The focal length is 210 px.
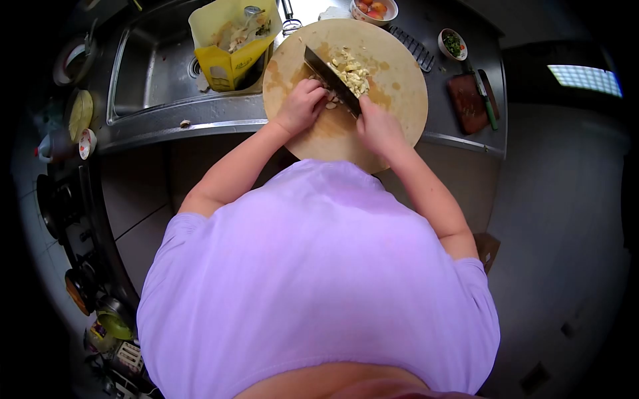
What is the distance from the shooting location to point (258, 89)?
44.0 cm

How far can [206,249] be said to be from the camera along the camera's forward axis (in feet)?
0.546

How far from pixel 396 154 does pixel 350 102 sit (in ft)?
0.603

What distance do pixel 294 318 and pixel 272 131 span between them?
12.13 inches

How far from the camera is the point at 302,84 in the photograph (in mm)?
346

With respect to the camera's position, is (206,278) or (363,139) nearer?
(206,278)

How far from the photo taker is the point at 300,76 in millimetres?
385

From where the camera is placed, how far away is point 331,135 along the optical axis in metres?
0.427

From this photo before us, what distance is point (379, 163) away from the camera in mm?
458

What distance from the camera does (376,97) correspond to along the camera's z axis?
1.361ft

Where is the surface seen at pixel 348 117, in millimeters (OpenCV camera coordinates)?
(53, -181, 421)

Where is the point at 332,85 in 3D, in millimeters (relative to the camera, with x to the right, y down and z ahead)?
(19, -249, 393)

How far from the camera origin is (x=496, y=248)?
1435 mm

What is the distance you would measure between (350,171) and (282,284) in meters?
0.274

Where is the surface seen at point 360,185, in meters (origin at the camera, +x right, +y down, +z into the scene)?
(0.067, -0.029, 0.378)

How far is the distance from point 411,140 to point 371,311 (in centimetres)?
42.7

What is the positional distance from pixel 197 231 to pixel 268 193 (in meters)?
0.090

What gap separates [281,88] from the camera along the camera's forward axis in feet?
1.272

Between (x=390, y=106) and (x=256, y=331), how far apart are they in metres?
0.482
